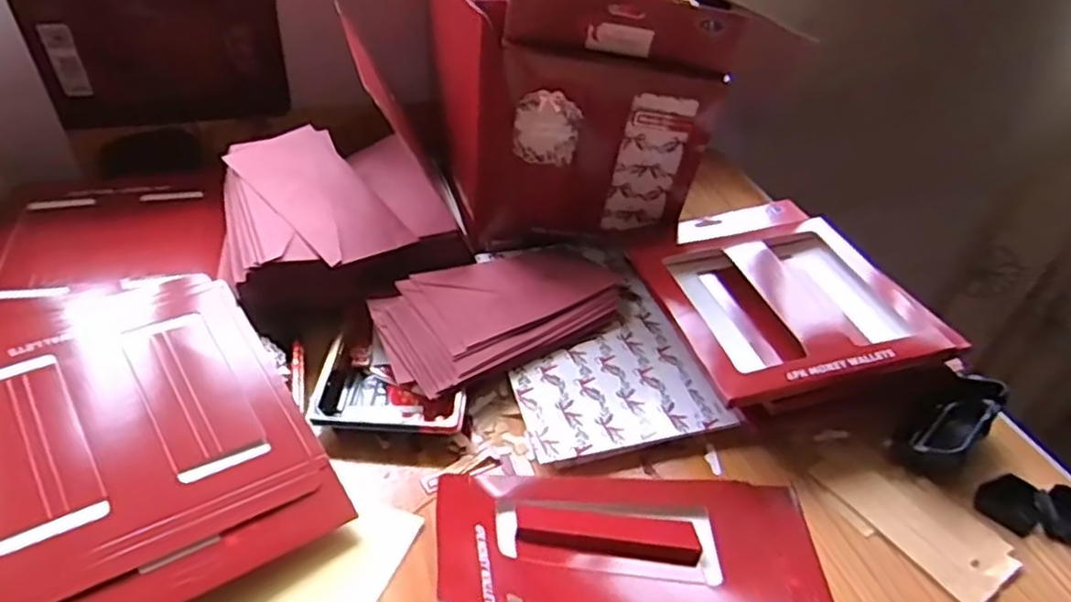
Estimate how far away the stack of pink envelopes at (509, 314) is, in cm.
61.6
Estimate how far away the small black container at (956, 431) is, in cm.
54.2
